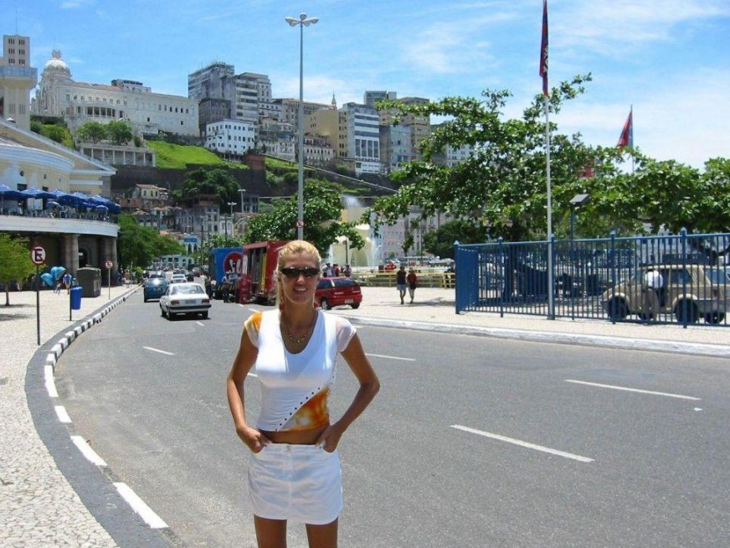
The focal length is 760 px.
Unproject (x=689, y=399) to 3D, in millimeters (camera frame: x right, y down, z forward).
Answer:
(3748, 1446, 8788)

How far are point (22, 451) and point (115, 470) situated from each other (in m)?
1.14

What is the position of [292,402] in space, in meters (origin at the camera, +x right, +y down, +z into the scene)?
(-0.31, 0.55, 3.29)

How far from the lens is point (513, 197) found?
2926 cm

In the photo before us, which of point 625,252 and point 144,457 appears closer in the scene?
point 144,457

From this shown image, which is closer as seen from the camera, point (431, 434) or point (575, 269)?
point (431, 434)

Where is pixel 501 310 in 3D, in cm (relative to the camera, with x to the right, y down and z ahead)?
(406, 108, 2256)

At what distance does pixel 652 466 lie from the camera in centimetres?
608

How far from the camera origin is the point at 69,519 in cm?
545

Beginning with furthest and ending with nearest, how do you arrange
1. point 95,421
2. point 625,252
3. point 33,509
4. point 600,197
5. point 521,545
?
point 600,197
point 625,252
point 95,421
point 33,509
point 521,545

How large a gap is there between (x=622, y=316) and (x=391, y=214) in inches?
579

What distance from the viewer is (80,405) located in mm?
10580

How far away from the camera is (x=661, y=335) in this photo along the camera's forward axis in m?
12.8

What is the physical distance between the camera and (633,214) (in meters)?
21.3

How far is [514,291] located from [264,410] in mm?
19693

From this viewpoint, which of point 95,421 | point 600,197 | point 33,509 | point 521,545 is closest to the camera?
point 521,545

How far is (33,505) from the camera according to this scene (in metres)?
5.75

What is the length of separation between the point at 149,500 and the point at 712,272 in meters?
5.17

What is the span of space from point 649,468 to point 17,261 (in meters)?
28.6

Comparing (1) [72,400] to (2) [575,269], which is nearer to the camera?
(1) [72,400]

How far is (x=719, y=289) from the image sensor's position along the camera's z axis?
765 cm

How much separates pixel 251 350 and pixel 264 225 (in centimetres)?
5401

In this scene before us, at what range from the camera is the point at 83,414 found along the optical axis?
989cm
